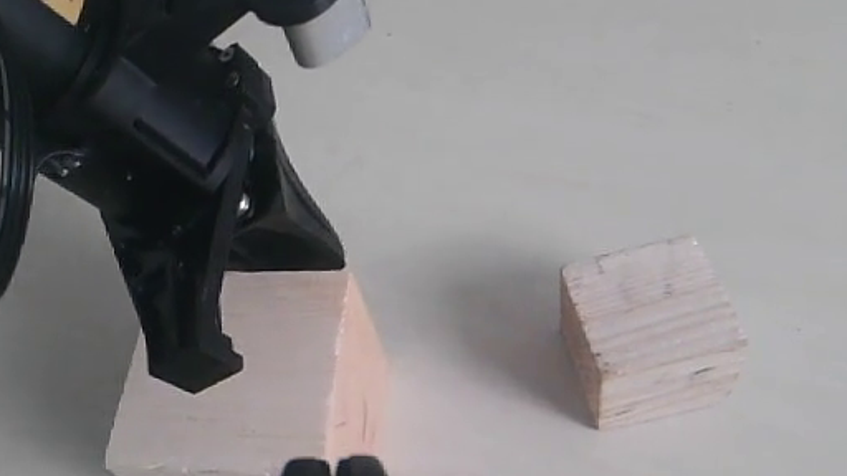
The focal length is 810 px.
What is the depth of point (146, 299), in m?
0.25
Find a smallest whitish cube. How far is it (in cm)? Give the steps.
Position in the image: (654, 339)
Endpoints: (630, 249), (676, 413)
Span in the image = sqrt((676 - 630)^2 + (413 - 249)^2) = 170 px
True span ≈ 6.7 cm
Distance = focal length * true span / span in the image = 810 * 6.7 / 170 = 31.9 cm
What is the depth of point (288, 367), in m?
0.28
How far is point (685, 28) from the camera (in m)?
0.43
